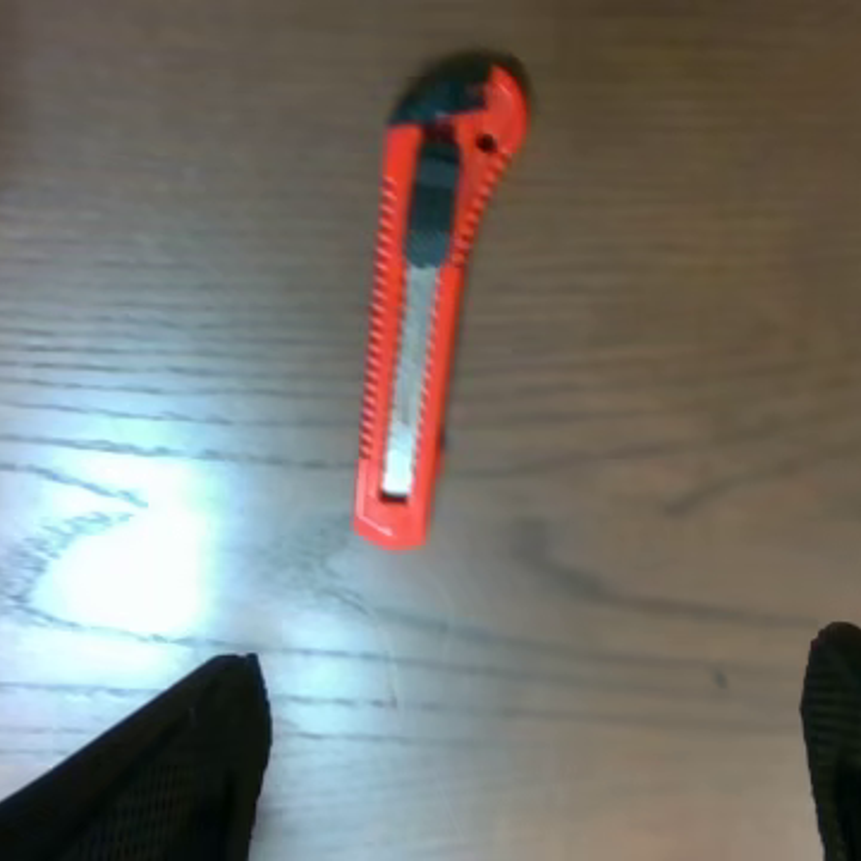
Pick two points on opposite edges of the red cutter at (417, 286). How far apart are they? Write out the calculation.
Real size ≈ 14.6 cm
Edges: (358, 530), (474, 56)
Size in pixels = √((474 - 358)² + (530 - 56)²) = 488 px
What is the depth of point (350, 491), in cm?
25.3
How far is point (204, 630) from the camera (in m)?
0.263
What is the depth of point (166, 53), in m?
0.204
